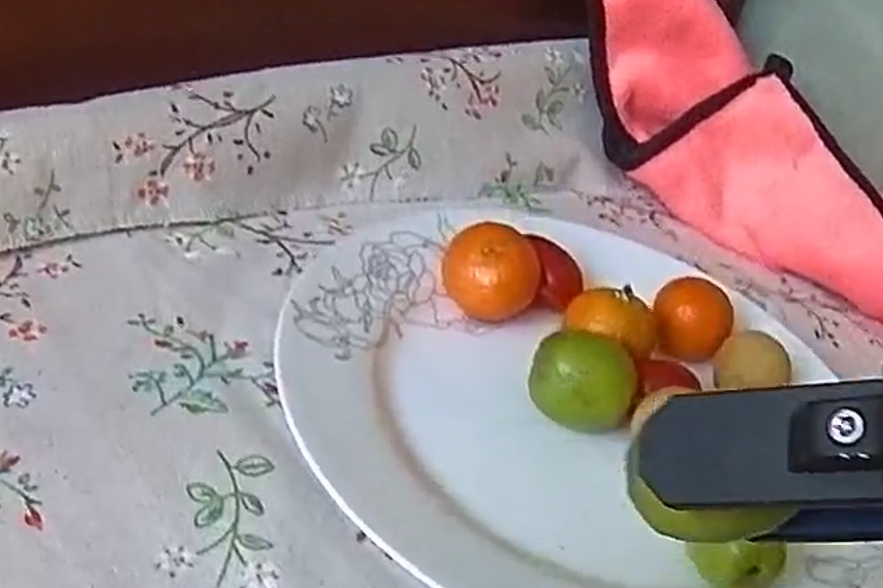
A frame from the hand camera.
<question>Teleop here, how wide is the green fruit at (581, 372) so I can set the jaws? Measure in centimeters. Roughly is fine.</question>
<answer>3 centimeters</answer>
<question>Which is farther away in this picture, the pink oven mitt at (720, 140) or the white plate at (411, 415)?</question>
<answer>The pink oven mitt</answer>
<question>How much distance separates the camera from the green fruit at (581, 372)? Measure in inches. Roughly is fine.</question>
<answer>12 inches</answer>
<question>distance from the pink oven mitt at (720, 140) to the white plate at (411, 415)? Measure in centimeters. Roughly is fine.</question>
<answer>23 centimeters</answer>
